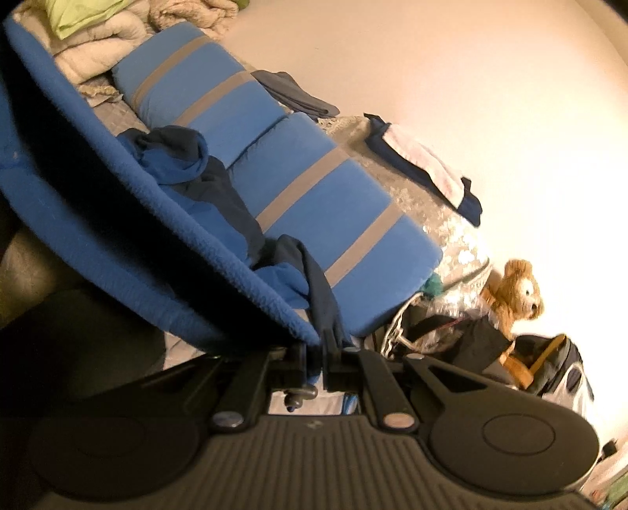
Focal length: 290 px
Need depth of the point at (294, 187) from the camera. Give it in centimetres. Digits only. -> 72.8
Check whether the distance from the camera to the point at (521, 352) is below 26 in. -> No
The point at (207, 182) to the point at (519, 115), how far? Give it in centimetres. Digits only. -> 112.7
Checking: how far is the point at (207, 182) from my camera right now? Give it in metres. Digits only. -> 0.621
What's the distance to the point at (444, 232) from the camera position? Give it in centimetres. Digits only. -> 83.0
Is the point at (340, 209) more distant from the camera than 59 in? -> No
